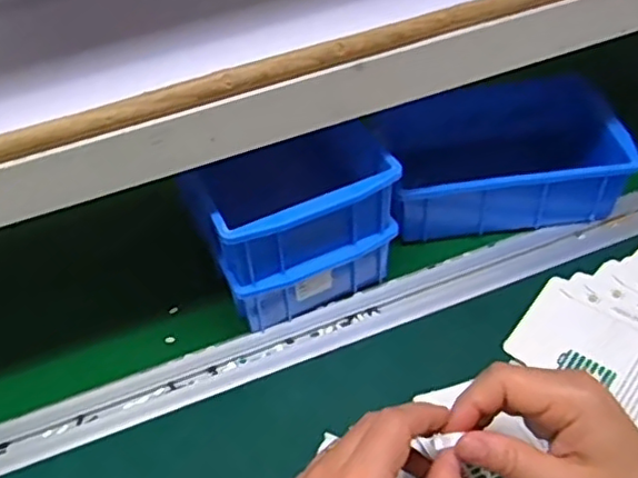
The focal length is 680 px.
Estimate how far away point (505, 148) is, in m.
0.558
